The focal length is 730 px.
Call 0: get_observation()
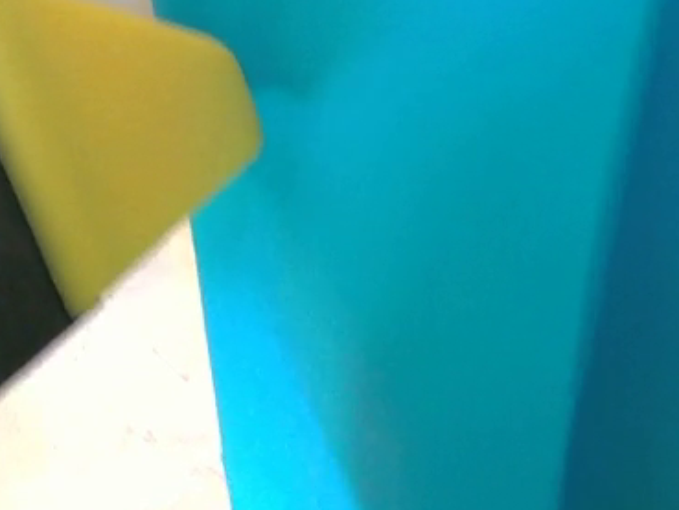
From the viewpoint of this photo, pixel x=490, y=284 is 0.091 m away.
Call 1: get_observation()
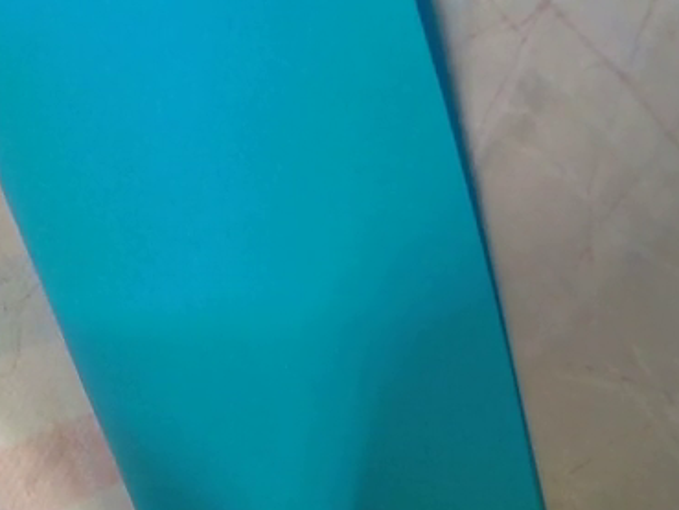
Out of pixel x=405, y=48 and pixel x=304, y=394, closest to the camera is pixel x=405, y=48.
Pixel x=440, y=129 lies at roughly 0.064 m from the camera.
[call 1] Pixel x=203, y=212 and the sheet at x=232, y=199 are 0.007 m apart.
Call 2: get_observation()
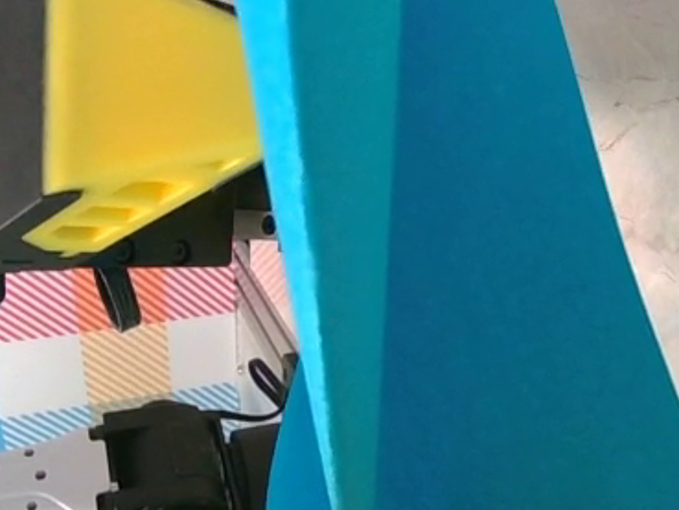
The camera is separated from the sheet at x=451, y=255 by 0.096 m.
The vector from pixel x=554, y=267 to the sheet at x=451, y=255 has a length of 0.014 m.
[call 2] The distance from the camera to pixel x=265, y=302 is 0.645 m.
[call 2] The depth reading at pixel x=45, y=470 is 0.413 m.
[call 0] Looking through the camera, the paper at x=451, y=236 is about 0.094 m away.
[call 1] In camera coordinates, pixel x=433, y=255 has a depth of 0.069 m.
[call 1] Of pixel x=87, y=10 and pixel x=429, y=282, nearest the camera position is pixel x=429, y=282.
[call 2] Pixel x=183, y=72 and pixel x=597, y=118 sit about 0.143 m from each other.
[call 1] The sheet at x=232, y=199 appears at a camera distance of 0.090 m.
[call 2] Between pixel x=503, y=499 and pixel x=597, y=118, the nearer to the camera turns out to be pixel x=503, y=499.
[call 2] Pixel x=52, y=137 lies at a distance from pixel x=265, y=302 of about 0.538 m.
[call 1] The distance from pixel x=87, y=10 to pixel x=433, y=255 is 0.064 m.
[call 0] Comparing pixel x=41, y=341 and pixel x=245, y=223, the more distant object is pixel x=245, y=223.
